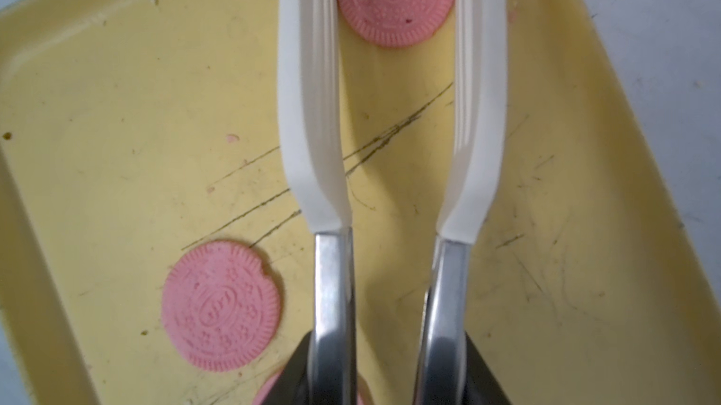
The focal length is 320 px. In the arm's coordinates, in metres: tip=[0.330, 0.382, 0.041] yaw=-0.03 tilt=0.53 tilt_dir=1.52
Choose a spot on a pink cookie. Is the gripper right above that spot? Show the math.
Pink cookie: at (219, 296)
Going straight down, the gripper lands at: (387, 319)
Offset right in the picture ~ -0.059 m
Offset up in the picture ~ 0.008 m
Picture right, in the arm's axes = (cos(yaw), sin(yaw)) = (cos(-0.03), sin(-0.03)) = (1.000, -0.030)
Picture up, in the arm's axes = (-sin(yaw), cos(yaw)) = (0.030, 1.000)
Move = offset right * picture right + offset up * picture up = -0.059 * (1.000, -0.030) + 0.008 * (0.030, 1.000) = (-0.059, 0.010) m
Target = tip + move = (0.330, 0.382) + (-0.059, 0.010) = (0.271, 0.392) m
Distance to move = sqrt((-0.059)**2 + 0.010**2) = 0.060 m
Lined up (within 0.02 m)? 0.060 >= 0.02, so no
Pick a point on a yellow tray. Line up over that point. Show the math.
Yellow tray: at (115, 81)
Going straight down, the gripper lands at: (387, 319)
Offset right in the picture ~ -0.103 m
Offset up in the picture ~ 0.082 m
Picture right, in the arm's axes = (cos(yaw), sin(yaw)) = (cos(-0.03), sin(-0.03)) = (1.000, -0.030)
Picture up, in the arm's axes = (-sin(yaw), cos(yaw)) = (0.030, 1.000)
Move = offset right * picture right + offset up * picture up = -0.103 * (1.000, -0.030) + 0.082 * (0.030, 1.000) = (-0.101, 0.085) m
Target = tip + move = (0.330, 0.382) + (-0.101, 0.085) = (0.229, 0.467) m
Distance to move = sqrt((-0.101)**2 + 0.085**2) = 0.132 m
Lined up to begin with (within 0.02 m)? 0.132 >= 0.02, so no
